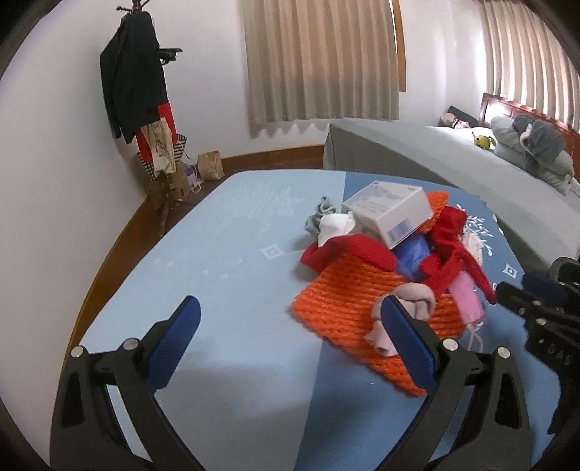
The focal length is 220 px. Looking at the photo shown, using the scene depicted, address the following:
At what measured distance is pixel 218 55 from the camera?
1.386m

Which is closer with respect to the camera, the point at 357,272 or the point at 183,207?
the point at 357,272

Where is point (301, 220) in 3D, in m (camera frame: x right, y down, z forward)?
(0.013, -0.026, 0.335)

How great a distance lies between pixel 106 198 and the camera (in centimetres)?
92.7

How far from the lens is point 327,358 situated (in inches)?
6.50

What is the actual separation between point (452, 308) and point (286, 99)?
2058mm

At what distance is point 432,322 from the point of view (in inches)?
6.14

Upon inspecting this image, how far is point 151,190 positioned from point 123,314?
1551 mm

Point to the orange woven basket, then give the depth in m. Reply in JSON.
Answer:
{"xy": [348, 301], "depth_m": 0.191}

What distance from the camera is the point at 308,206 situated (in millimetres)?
367

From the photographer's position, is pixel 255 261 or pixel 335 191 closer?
pixel 255 261

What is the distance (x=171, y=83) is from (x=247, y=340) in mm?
2193

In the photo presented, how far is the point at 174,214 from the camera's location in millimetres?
1435

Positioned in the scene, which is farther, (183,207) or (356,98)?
(356,98)

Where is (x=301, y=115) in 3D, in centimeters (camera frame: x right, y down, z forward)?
(8.6, -115.7, 186.8)

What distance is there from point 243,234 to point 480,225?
0.408 m

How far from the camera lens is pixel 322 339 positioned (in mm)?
180

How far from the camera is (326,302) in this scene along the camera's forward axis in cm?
19.5
